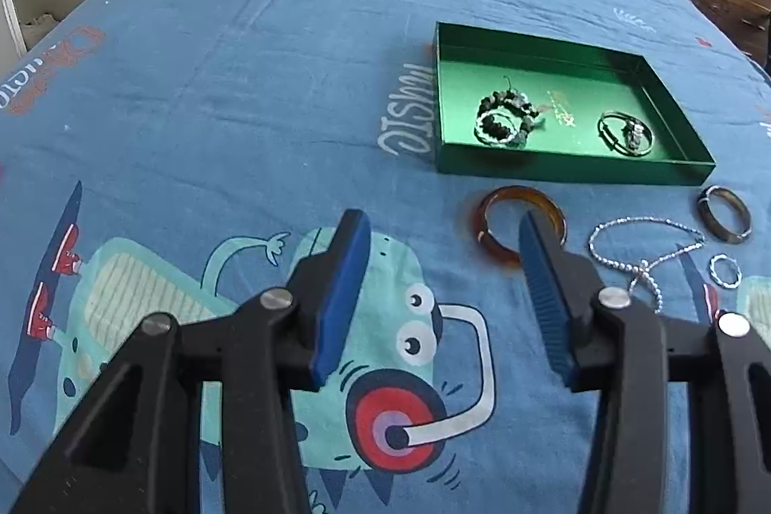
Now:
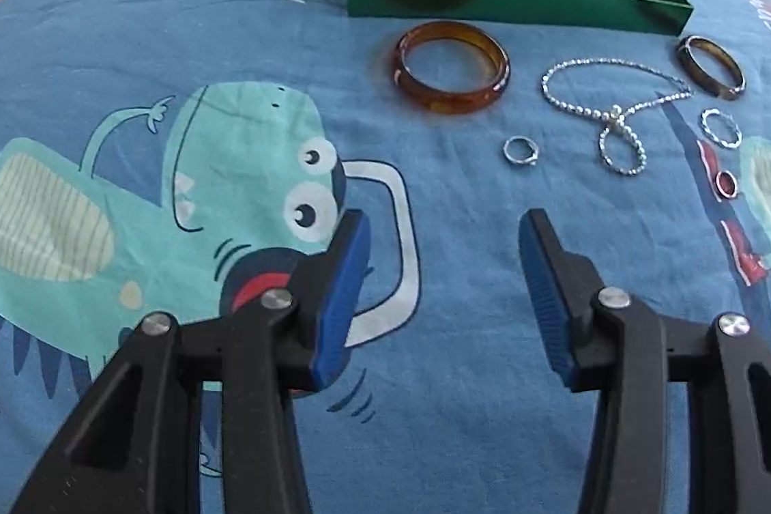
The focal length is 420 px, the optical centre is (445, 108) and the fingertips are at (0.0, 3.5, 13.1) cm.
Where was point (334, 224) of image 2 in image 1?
[435, 351]
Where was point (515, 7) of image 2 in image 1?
[571, 170]
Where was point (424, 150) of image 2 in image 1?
[500, 298]
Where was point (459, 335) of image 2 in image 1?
[520, 430]
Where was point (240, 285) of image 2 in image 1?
[361, 396]
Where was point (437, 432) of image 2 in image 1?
[501, 494]
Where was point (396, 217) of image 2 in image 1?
[479, 348]
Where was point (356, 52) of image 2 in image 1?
[445, 209]
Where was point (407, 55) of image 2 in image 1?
[488, 217]
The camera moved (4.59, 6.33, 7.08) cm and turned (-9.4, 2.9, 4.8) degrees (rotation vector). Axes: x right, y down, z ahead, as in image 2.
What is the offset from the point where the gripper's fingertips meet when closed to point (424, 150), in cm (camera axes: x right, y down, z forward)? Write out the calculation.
Same point in image 1: (500, 298)
Lens distortion: too large to triangulate
Depth by eye ≈ 22.9 cm
Right of the camera = (x - centre x) · depth / focal length = (424 - 445) · 22.9 / 420 = -1.1 cm
Down from the camera = (y - centre y) · depth / focal length = (150 - 108) · 22.9 / 420 = 2.3 cm
From the fingertips = (right, down, depth) - fingertips = (-1.1, 2.3, 22.9) - (0.0, 3.5, 13.1) = (-1.1, -1.2, 9.8) cm
Would the fingertips close on that exact spot? no
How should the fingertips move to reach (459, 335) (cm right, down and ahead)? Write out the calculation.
Same point in image 1: (520, 430)
Lens distortion: too large to triangulate
Depth by eye ≈ 16.7 cm
Right of the camera ≈ 0.6 cm
Down from the camera ≈ 10.1 cm
From the fingertips = (right, down, depth) - fingertips = (0.6, 10.1, 16.7) - (0.0, 3.5, 13.1) = (0.6, 6.6, 3.6) cm
Would the fingertips close on that exact spot? no
